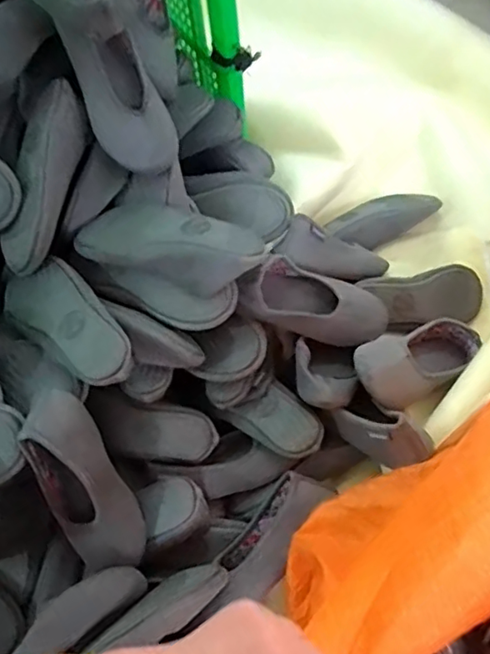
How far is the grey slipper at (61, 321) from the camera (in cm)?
69.2
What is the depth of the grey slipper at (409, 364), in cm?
76.7
